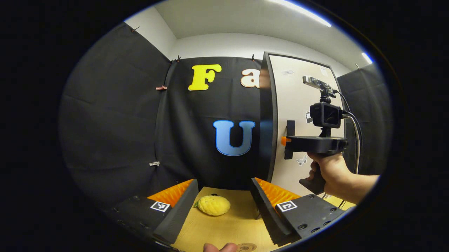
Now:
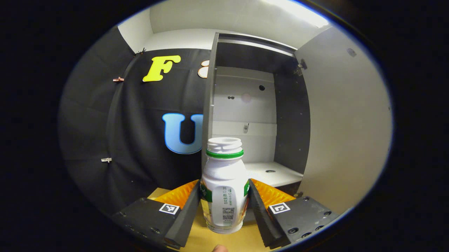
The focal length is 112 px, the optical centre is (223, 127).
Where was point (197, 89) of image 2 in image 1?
[242, 98]
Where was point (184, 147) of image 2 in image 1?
[233, 150]
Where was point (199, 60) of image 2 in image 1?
[239, 69]
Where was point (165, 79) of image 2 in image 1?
[211, 89]
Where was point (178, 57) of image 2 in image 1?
[218, 66]
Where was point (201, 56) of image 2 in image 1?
[240, 64]
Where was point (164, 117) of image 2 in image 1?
[215, 123]
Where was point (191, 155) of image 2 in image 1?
[240, 157]
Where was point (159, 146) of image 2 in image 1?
[210, 150]
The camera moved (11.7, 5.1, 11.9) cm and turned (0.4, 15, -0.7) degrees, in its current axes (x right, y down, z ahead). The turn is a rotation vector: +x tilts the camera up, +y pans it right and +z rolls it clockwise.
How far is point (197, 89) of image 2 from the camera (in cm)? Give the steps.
Match in image 1: (242, 98)
Lens distortion: too large to triangulate
Depth ~ 73.0 cm
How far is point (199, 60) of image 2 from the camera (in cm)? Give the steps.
Match in image 1: (239, 69)
Lens distortion: too large to triangulate
Depth ~ 76.5 cm
